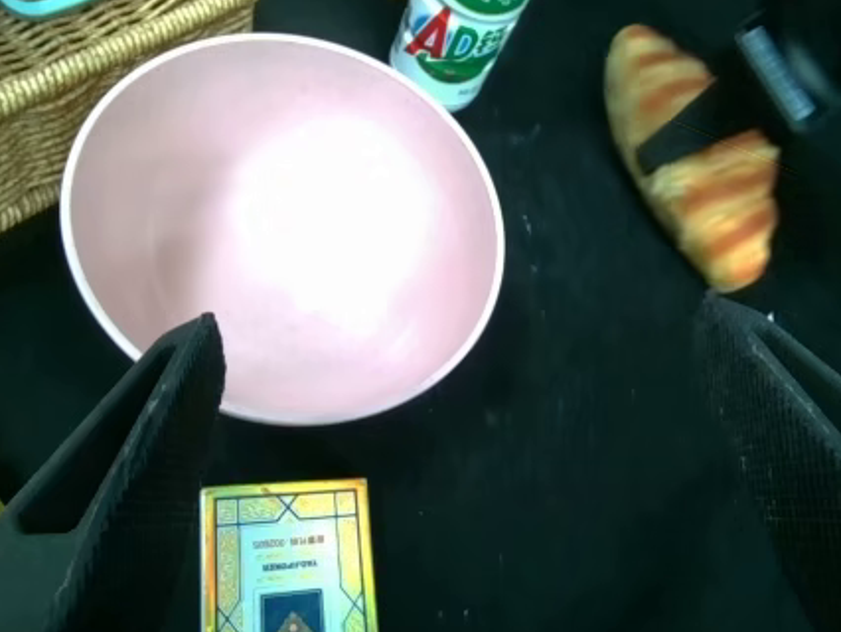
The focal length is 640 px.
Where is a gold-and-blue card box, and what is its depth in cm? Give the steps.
Location: (289, 613)
Edges: (201, 591), (373, 587)
Span in pixels = sqrt((373 - 201)^2 + (591 - 587)^2) = 172 px
Physical span ≈ 6.0 cm
Distance = focal length * physical span / span in pixels = 640 * 6.0 / 172 = 22.3 cm
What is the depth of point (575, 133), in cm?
36.2
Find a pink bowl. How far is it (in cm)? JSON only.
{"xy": [281, 198], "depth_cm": 27.8}
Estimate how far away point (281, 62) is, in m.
0.245
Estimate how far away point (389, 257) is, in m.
0.276
